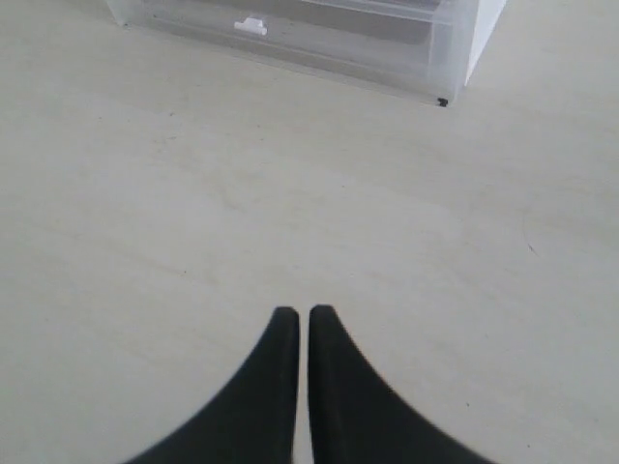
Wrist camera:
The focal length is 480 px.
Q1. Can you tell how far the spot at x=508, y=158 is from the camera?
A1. 34.4 centimetres

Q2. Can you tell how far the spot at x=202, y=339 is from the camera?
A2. 30.0 centimetres

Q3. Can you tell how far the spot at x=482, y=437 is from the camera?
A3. 24.6 centimetres

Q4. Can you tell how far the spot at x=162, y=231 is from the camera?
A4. 35.3 centimetres

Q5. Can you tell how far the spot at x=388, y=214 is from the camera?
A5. 33.3 centimetres

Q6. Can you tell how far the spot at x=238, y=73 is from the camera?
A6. 44.9 centimetres

